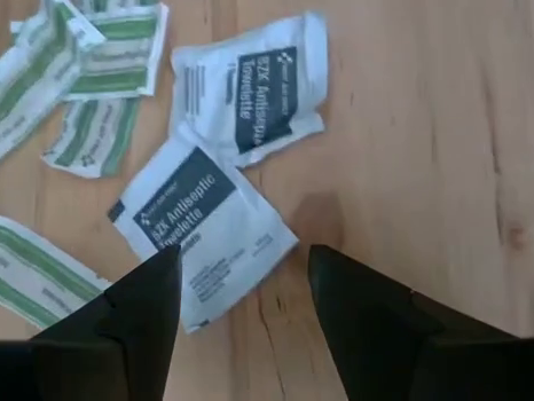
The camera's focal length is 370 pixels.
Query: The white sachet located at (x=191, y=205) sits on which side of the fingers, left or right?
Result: left
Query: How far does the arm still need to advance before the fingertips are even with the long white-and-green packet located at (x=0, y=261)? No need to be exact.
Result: approximately 5 centimetres
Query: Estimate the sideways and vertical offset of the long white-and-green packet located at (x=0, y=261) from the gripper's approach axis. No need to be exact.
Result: 11 centimetres left, 3 centimetres down
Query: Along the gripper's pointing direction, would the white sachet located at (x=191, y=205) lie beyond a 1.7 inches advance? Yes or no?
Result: no
